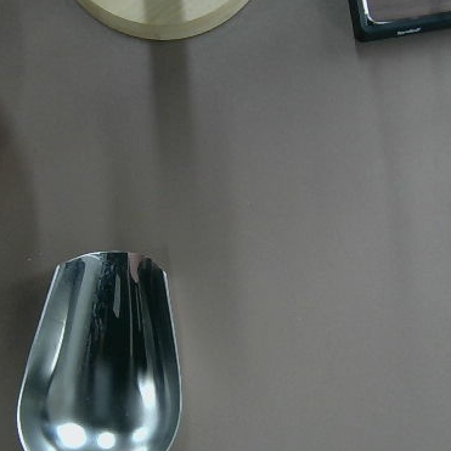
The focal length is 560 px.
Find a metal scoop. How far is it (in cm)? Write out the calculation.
Location: (100, 389)
Opposite edges: (21, 393), (177, 427)
Size in the image = √((177 - 21)² + (427 - 393)²) = 160 px
Real size ≈ 9.8 cm
Depth = focal length × real size / size in the image = 560 × 9.8 / 160 = 34.3 cm
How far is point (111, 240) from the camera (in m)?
0.385
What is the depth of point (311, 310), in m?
0.388
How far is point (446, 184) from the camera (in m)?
0.393
